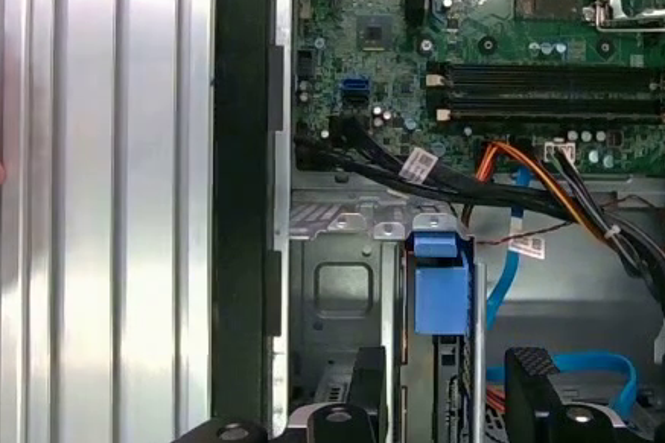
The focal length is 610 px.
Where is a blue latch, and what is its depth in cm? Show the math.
Pixel: (442, 276)
Endpoints: (440, 233), (440, 334)
Apparent size = 334 - 233 = 101 px
Actual size ≈ 4.0 cm
Depth = focal length * actual size / apparent size = 610 * 4.0 / 101 = 24.2 cm
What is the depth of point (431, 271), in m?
0.238
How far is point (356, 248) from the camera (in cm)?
38.8
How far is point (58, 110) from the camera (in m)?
0.391
